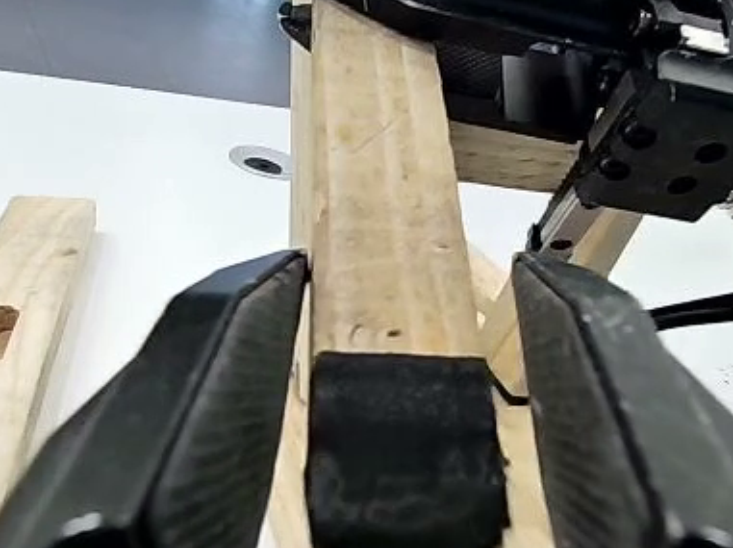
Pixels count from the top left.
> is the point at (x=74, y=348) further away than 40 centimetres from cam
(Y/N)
N
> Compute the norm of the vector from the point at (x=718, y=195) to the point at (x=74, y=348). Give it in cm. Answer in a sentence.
The distance of the point at (x=718, y=195) from the point at (x=74, y=348) is about 24.7 centimetres.
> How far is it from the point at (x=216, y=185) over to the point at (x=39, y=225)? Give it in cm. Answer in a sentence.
The vector from the point at (x=216, y=185) to the point at (x=39, y=225) has a length of 14.7 centimetres.
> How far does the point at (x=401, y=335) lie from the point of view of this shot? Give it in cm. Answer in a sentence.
The point at (x=401, y=335) is at a depth of 9.2 centimetres.
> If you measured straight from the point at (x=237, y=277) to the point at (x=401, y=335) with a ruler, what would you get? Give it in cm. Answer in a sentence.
The actual distance between the point at (x=237, y=277) and the point at (x=401, y=335) is close to 2.6 centimetres.
